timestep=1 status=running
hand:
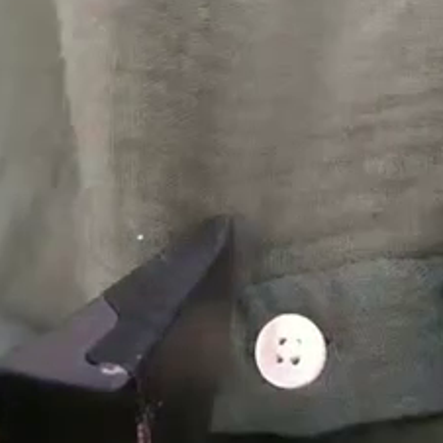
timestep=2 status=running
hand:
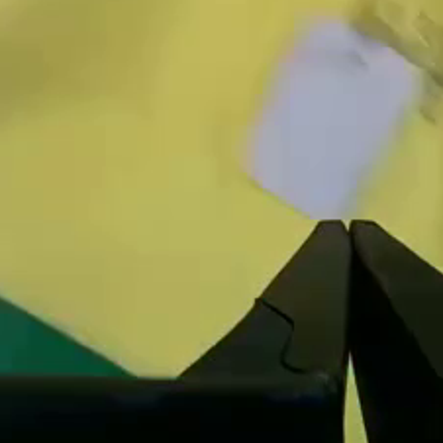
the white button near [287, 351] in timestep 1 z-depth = 10 centimeters
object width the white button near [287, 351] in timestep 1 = 1 centimeter
